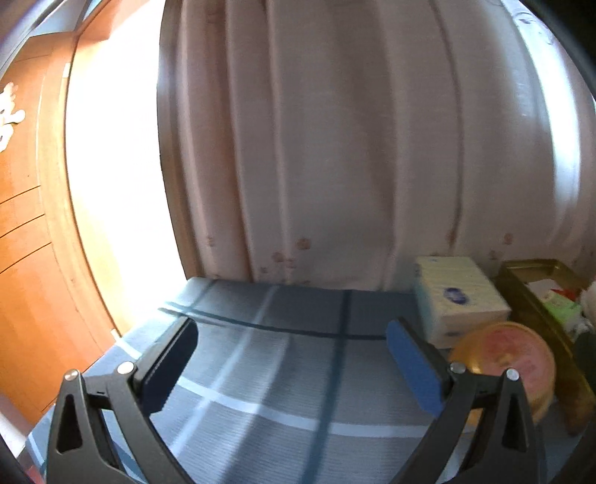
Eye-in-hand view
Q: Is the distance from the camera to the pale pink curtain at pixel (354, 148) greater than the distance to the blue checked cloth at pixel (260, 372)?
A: yes
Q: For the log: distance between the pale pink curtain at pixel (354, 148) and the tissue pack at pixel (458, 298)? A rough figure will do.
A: approx. 20 centimeters
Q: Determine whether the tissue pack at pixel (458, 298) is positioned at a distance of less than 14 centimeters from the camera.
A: no
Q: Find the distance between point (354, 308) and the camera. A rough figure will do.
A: approx. 27 centimeters
